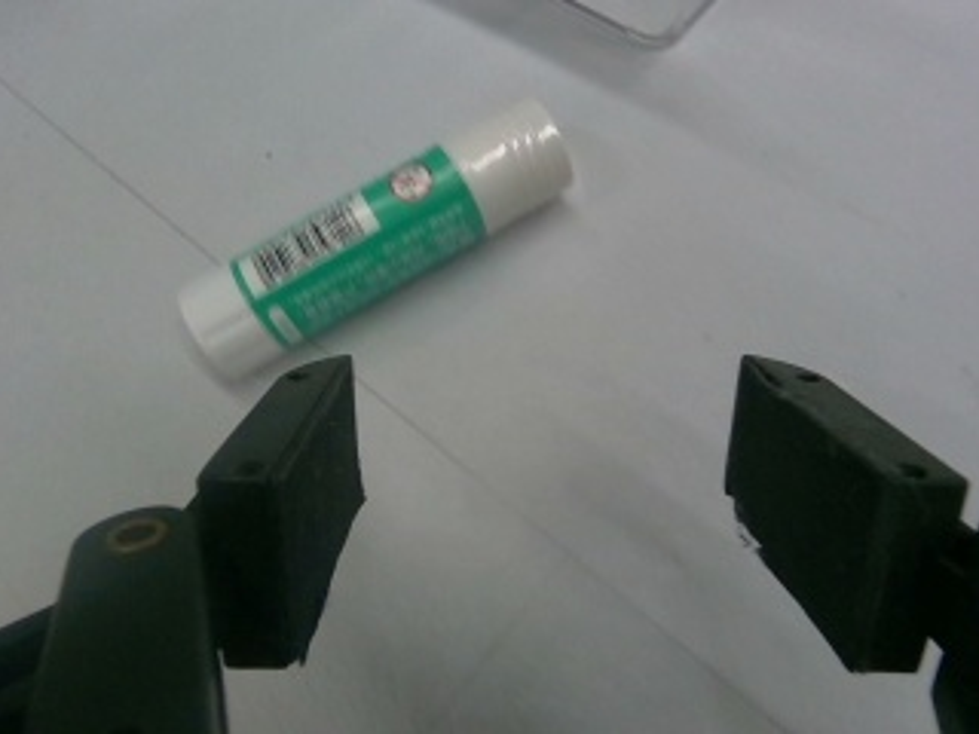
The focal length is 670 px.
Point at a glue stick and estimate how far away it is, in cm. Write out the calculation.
Pixel: (484, 175)
Edge pixels: (196, 341), (558, 136)
Apparent size = sqrt((558 - 196)^2 + (341 - 136)^2) = 416 px
Actual size ≈ 9.6 cm
Depth = focal length * actual size / apparent size = 670 * 9.6 / 416 = 15.5 cm
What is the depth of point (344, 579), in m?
0.15
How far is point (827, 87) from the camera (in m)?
0.18
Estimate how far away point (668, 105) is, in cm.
18.1
